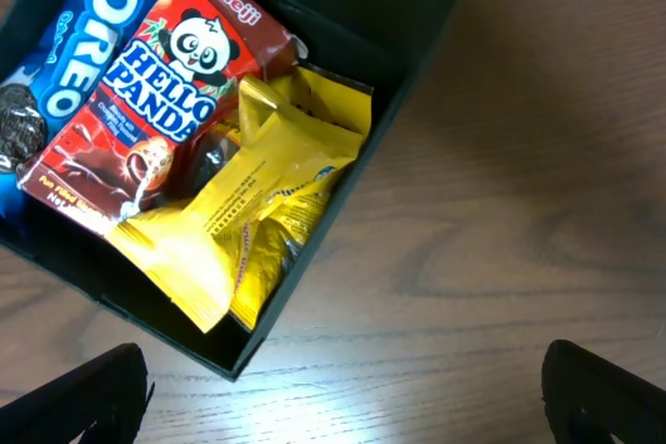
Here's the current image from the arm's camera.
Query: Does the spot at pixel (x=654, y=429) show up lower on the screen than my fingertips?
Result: Yes.
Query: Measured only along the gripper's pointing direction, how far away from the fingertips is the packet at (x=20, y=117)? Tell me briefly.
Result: 130 mm in the pointing direction.
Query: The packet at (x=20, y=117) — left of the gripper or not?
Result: Yes.
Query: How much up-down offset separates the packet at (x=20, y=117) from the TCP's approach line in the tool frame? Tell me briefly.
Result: Just 36 mm up.
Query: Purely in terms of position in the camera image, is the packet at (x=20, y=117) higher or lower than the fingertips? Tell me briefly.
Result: The packet at (x=20, y=117) is higher in the camera image.
